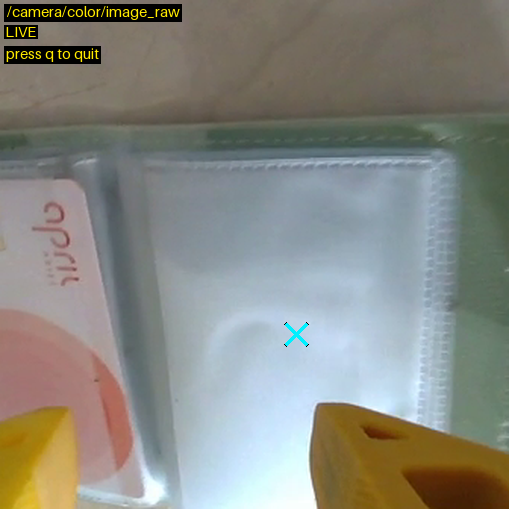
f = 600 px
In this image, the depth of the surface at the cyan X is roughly 12 centimetres.
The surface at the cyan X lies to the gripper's right.
